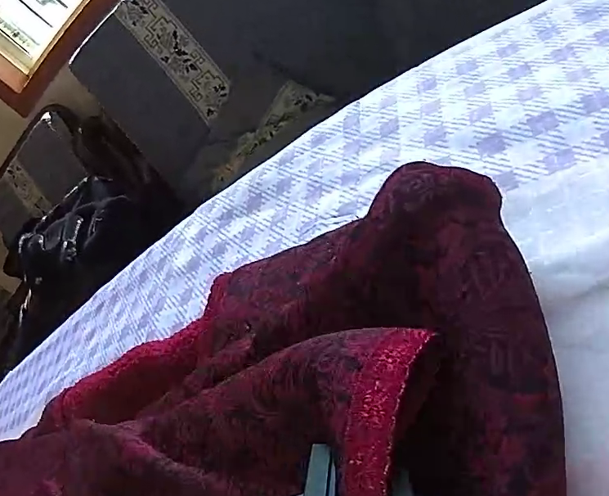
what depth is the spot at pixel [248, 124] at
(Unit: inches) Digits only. 43
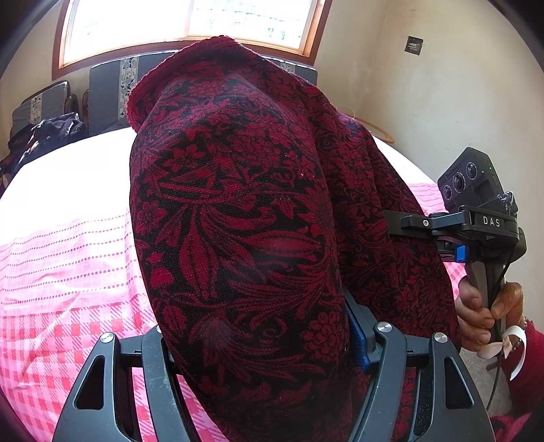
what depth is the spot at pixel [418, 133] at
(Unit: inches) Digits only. 49
